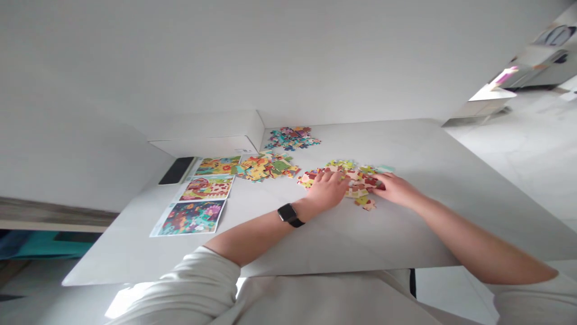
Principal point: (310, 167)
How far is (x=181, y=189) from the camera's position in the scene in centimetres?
50.4

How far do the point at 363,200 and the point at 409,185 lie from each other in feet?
0.45

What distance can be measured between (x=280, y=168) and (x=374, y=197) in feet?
1.12

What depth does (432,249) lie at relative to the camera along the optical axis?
1.073 feet

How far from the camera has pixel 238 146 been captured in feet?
1.91

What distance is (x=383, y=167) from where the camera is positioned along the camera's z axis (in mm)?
516

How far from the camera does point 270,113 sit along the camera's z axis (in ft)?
2.38

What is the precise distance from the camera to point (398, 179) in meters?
0.38

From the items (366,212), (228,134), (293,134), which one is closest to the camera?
(366,212)

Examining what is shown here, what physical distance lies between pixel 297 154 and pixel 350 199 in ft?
1.01

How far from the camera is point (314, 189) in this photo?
0.37m

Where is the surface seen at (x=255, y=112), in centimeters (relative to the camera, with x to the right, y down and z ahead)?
(-23.3, -30.8, 60.2)

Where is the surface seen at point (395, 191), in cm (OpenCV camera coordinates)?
(21.8, 8.5, 36.2)

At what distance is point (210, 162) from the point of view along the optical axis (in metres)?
0.58

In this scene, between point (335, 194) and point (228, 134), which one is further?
point (228, 134)

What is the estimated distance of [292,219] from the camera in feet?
1.01

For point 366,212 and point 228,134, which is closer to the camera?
point 366,212

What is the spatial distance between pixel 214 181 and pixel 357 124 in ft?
2.32

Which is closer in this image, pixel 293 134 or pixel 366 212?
pixel 366 212

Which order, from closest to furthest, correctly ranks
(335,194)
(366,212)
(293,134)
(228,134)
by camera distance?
1. (335,194)
2. (366,212)
3. (228,134)
4. (293,134)

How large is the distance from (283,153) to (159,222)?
1.571 ft

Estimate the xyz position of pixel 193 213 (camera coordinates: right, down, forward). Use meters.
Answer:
(-0.358, 0.189, 0.436)

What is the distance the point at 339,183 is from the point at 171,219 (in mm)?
522
